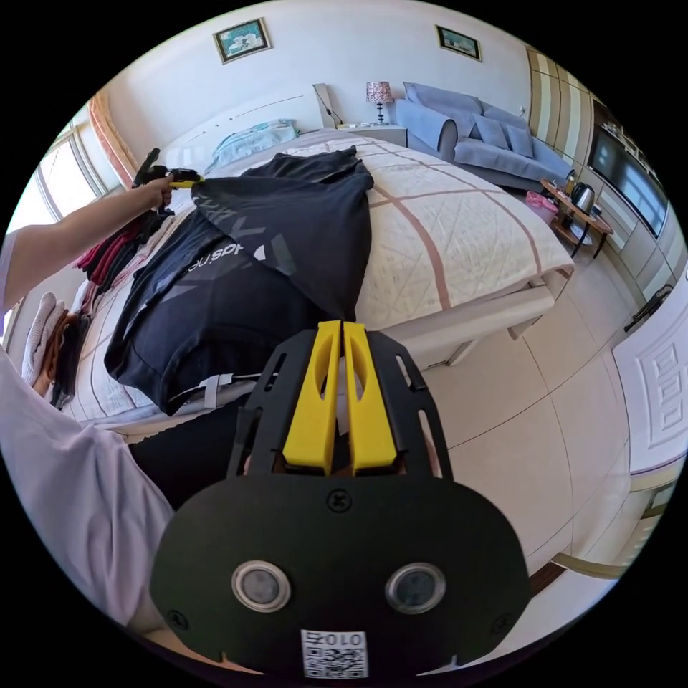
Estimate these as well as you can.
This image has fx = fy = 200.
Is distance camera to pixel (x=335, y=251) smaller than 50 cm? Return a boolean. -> True
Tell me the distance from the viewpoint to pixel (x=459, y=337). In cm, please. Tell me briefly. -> Pixel (x=459, y=337) lies at roughly 31.0 cm from the camera.
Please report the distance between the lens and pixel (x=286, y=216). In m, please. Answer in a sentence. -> Relative to the camera, pixel (x=286, y=216) sits at a depth of 0.271 m.
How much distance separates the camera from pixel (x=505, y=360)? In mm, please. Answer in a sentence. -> Seen from the camera, pixel (x=505, y=360) lies at a depth of 749 mm.
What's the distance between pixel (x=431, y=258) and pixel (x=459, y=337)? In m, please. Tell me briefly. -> The straight-line distance between pixel (x=431, y=258) and pixel (x=459, y=337) is 0.160 m.
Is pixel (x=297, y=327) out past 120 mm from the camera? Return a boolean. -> True
